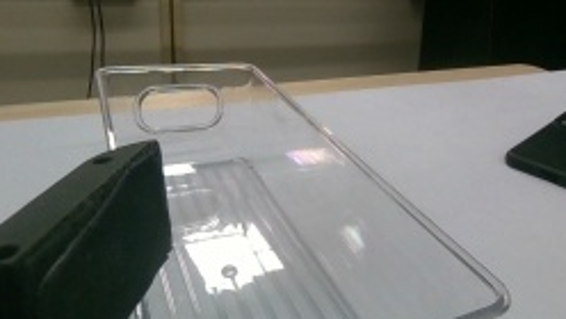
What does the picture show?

A clear plastic item with a rounded slot near one end lies on a pale tabletop, with dark gripper fingers at the edges of the view.

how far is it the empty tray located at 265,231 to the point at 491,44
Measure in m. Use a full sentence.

The distance from the empty tray located at 265,231 to the point at 491,44 is 1.504 metres.

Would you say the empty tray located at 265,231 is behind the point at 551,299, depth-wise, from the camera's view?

yes

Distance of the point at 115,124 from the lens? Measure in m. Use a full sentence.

The distance between the lens and the point at 115,124 is 0.336 metres.

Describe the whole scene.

A transparent, shiny plastic piece with a raised rim and ribbed lines rests on a pale table. A black gripper finger reaches in from the left, and another dark part shows at the right edge. Behind the table are a beige surface, some dark cables and a dark area at the upper right.

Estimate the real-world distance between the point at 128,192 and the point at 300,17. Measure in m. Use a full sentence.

From the point at 128,192 to the point at 300,17 it is 1.716 metres.

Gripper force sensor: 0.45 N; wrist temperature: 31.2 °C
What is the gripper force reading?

The gripper force reading is 0.45 N.

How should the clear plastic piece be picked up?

Grip it gently by its rim so the thin plastic doesn't bend or crack.

